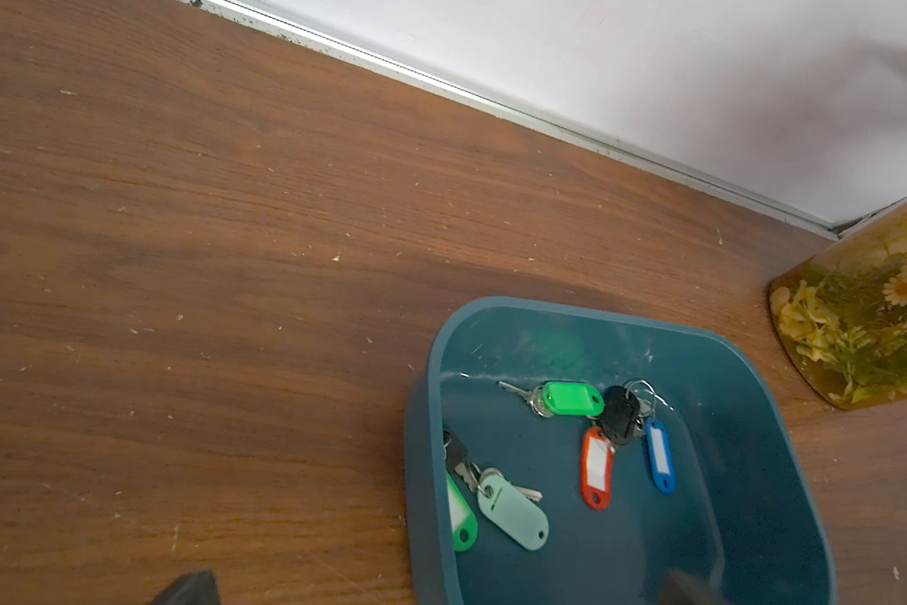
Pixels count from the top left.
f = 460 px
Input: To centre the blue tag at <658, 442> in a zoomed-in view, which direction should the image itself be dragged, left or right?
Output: Left
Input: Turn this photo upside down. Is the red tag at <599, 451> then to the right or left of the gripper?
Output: Left
